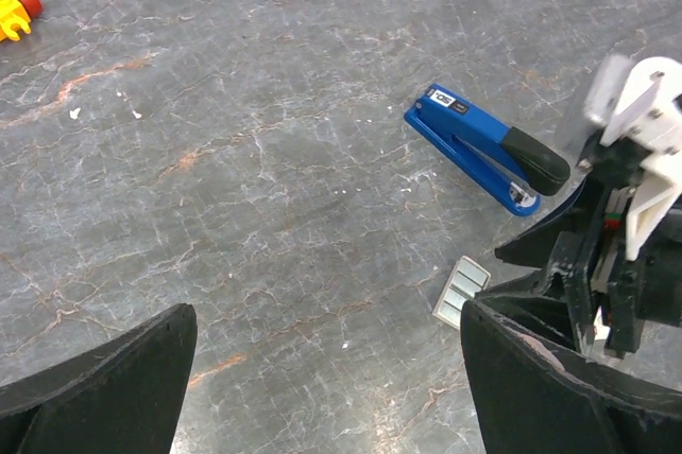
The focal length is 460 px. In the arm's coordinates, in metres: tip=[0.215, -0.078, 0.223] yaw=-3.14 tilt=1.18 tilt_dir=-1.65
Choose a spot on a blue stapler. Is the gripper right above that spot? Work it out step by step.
Blue stapler: at (508, 161)
Where the gripper would land: (273, 359)
Offset right in the picture ≈ 0.192 m
Offset up in the picture ≈ 0.165 m
Picture right, in the arm's axes = (cos(yaw), sin(yaw)) = (cos(-3.14), sin(-3.14)) = (-1.000, -0.002)
Picture up, in the arm's axes = (-sin(yaw), cos(yaw)) = (0.002, -1.000)
Move = offset right × picture right + offset up × picture up = 0.192 × (-1.000, -0.002) + 0.165 × (0.002, -1.000) = (-0.192, -0.165) m
Target = tip + move = (0.215, -0.078) + (-0.192, -0.165) = (0.023, -0.243) m
Length of the move = √((-0.192)² + (-0.165)²) = 0.253 m
Lined up (within 0.02 m)? 0.253 ≥ 0.02, so no
